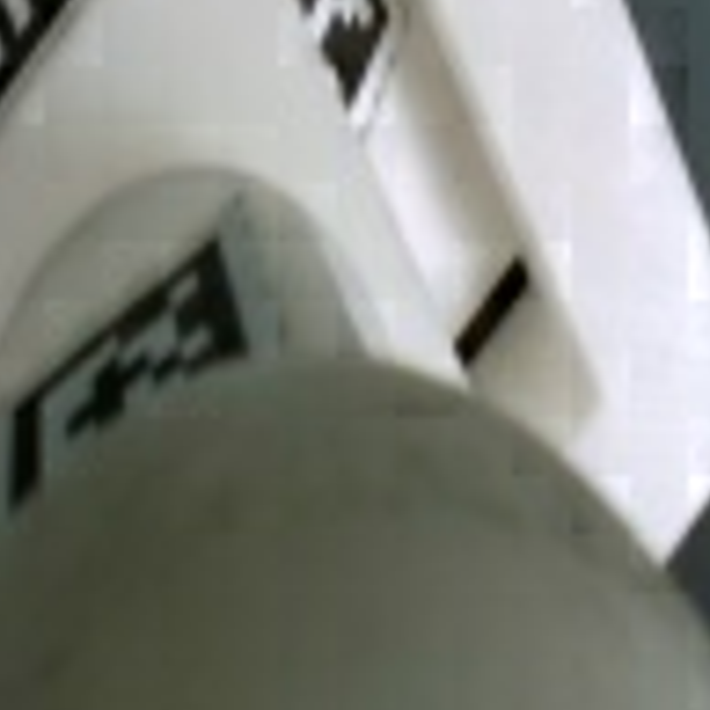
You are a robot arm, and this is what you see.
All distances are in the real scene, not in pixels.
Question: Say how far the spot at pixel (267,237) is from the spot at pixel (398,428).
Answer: Approx. 4.7 centimetres

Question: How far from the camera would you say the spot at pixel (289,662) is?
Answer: Approx. 5.1 centimetres

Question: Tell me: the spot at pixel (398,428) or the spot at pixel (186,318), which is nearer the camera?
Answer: The spot at pixel (398,428)

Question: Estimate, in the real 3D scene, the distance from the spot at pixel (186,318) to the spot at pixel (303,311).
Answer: Approx. 1.1 centimetres

